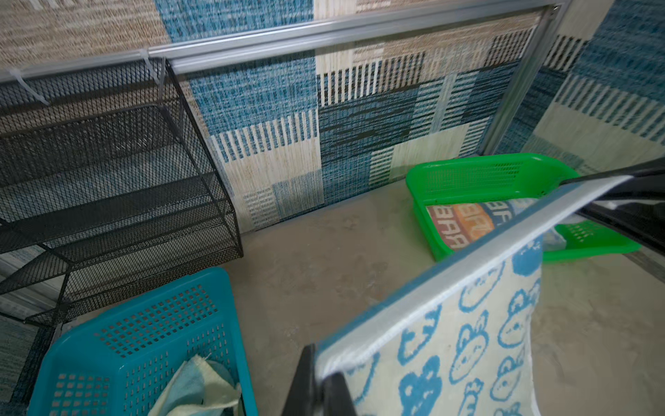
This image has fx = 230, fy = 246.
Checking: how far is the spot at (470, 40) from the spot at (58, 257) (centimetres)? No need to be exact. I'd say 93cm.
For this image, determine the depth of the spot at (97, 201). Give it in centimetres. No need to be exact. It's 42cm away.
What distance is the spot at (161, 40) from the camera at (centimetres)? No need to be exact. The spot at (161, 40) sits about 32cm away.
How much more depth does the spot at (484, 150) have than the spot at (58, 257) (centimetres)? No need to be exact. The gap is 33cm.
